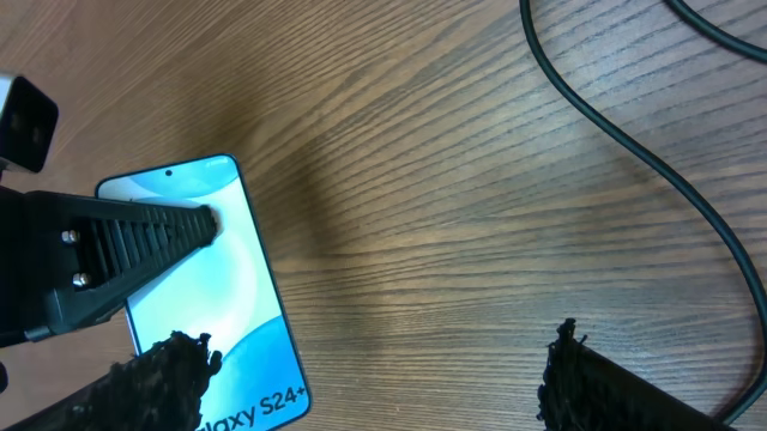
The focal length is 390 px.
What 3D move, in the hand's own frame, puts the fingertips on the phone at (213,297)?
left 91 mm, then down 58 mm, then forward 101 mm

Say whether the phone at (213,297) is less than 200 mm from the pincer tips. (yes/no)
yes

